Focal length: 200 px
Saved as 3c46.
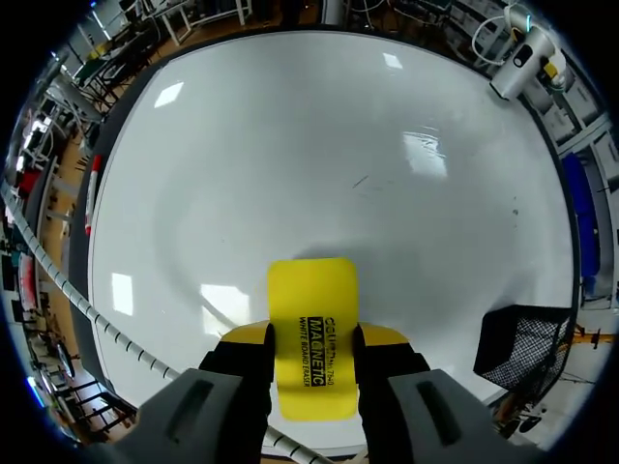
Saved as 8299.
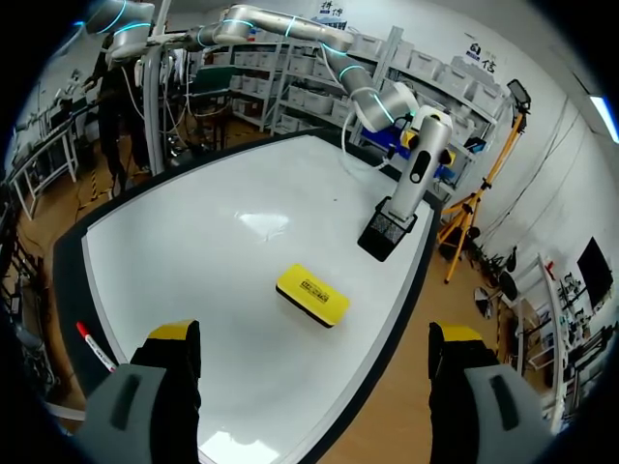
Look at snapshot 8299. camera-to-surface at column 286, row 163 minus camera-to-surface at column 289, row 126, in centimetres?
-181 centimeters
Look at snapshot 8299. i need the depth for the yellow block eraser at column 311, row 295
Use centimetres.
29 centimeters
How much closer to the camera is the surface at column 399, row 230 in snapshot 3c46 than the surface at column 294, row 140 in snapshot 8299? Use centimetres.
56 centimeters
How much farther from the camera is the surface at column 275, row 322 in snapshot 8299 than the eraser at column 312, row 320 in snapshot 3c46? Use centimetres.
17 centimeters
